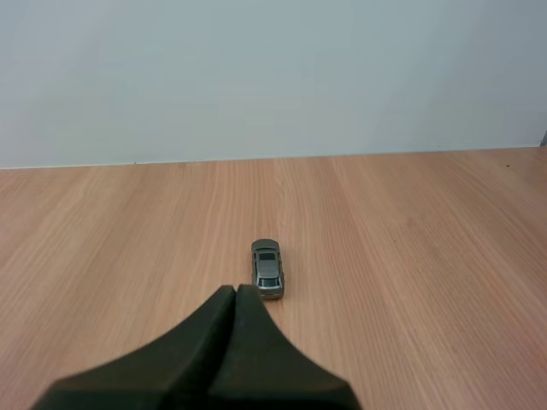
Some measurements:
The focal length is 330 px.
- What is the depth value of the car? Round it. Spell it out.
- twenty-seven centimetres
